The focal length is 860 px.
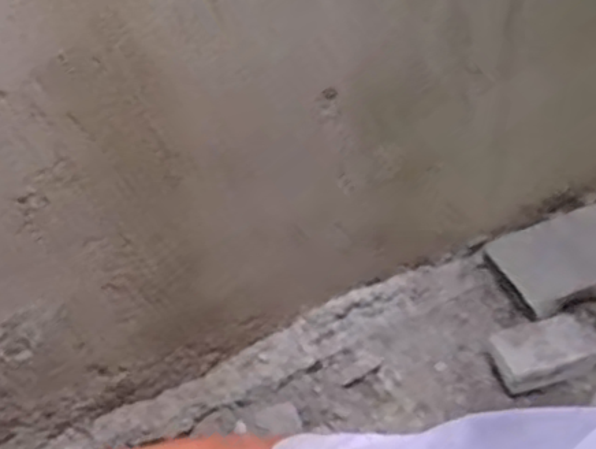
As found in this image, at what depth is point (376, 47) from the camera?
1413 mm

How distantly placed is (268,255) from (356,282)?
0.845 ft

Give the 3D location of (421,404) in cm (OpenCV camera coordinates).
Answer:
(24.8, 36.0, 173.0)

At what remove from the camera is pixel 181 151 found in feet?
4.288

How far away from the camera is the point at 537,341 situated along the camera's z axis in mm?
1707

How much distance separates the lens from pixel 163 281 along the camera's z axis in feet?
4.890

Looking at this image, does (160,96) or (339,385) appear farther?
(339,385)

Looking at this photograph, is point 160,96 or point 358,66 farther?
point 358,66

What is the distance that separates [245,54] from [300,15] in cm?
10.4

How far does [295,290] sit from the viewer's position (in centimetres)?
167.8

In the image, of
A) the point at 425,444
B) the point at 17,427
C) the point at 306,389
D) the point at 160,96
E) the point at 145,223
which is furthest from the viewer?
the point at 306,389

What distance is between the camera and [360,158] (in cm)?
158.0

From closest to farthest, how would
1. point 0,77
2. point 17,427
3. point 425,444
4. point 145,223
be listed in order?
point 425,444 < point 0,77 < point 145,223 < point 17,427

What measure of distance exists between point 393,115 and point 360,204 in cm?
23.2

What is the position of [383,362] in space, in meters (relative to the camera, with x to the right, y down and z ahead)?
(0.175, 0.282, 1.769)

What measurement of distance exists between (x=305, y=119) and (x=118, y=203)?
1.136ft

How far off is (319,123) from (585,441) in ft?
3.937

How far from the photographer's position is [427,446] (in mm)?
391

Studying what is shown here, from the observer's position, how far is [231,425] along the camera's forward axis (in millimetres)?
1686

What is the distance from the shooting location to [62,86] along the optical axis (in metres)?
1.159

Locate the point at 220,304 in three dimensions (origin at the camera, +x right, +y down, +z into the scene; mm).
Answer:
(-145, 149, 1609)

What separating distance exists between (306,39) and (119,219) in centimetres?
40.9

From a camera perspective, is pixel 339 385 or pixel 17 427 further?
pixel 339 385
